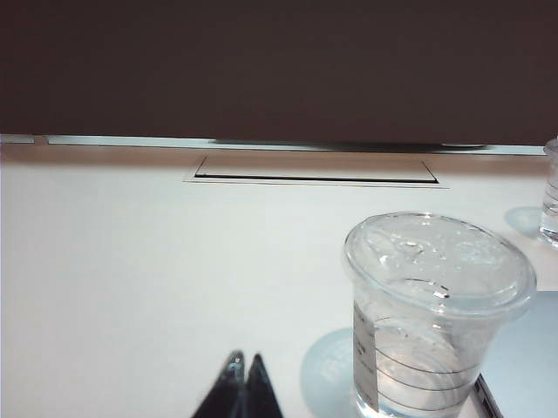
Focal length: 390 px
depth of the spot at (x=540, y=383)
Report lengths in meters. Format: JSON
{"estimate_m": 0.259}
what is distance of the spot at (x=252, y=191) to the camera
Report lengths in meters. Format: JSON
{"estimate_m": 0.588}
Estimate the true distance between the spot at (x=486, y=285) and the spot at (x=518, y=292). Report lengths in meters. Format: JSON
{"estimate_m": 0.015}
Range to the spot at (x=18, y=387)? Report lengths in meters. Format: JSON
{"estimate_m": 0.281}
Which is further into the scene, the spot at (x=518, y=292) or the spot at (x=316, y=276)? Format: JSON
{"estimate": "spot at (x=316, y=276)"}
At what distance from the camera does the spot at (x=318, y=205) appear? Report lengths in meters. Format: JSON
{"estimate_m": 0.546}
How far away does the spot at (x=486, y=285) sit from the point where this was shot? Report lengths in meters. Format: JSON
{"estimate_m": 0.191}
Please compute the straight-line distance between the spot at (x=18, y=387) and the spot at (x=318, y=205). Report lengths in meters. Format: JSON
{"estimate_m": 0.379}
